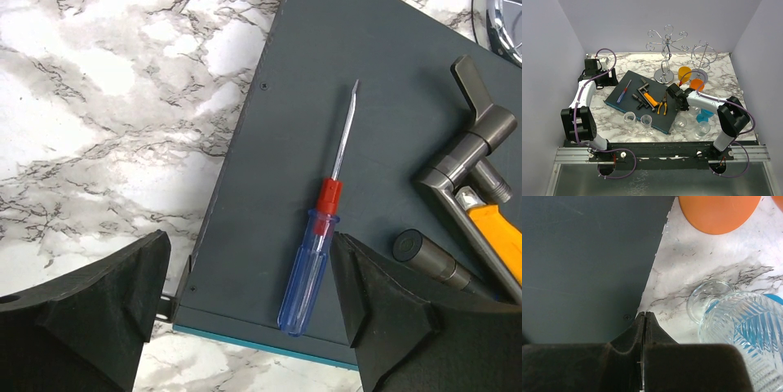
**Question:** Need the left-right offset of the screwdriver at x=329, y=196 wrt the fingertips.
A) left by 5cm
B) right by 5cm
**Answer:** B

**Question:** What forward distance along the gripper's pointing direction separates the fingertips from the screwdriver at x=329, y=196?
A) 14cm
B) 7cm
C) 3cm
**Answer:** B

